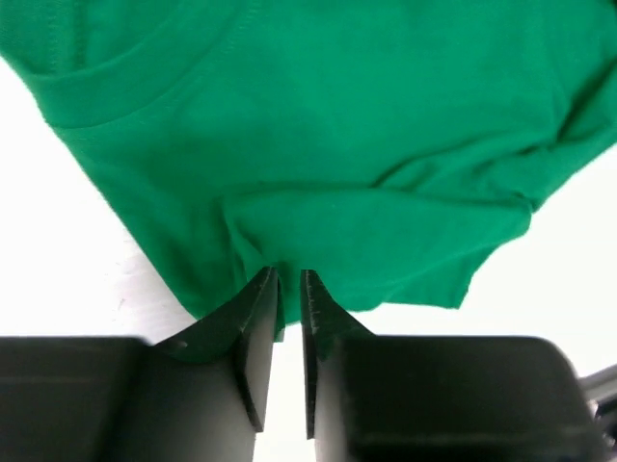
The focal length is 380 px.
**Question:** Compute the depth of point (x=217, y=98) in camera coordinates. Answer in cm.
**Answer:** 14.9 cm.

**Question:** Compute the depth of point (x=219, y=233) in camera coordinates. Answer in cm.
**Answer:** 16.9 cm.

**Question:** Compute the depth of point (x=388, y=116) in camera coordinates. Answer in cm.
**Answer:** 17.4 cm.

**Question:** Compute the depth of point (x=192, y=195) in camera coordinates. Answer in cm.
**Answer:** 16.1 cm.

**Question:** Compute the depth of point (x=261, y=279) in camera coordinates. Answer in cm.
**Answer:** 12.7 cm.

